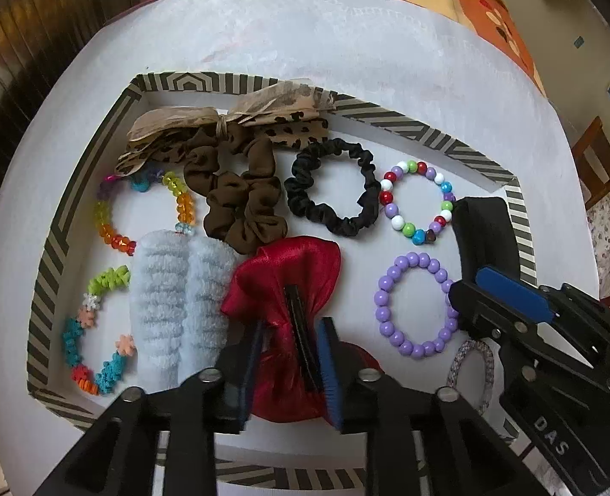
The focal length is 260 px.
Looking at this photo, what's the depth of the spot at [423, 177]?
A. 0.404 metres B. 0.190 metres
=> B. 0.190 metres
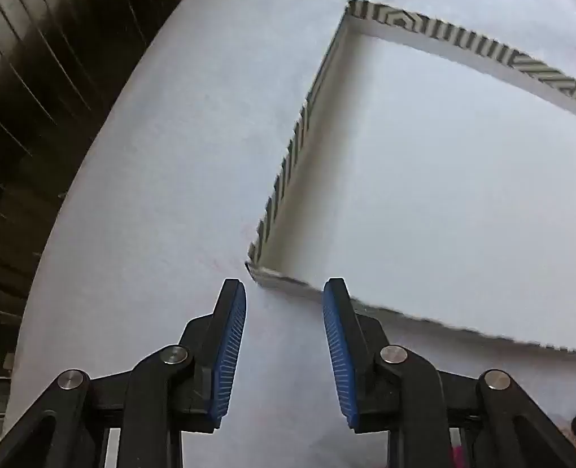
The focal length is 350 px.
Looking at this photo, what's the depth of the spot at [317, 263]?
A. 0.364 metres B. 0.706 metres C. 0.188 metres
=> C. 0.188 metres
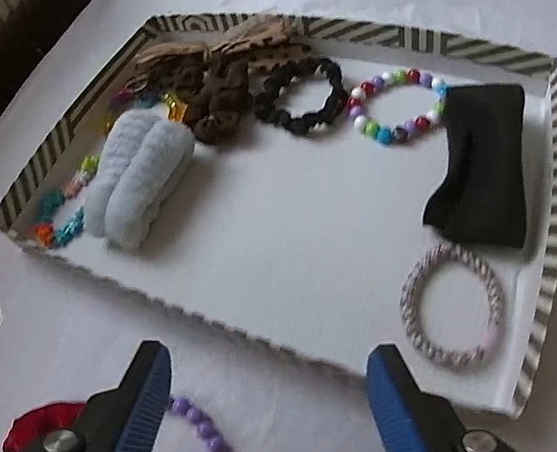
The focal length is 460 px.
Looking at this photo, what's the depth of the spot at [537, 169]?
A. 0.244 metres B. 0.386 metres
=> A. 0.244 metres
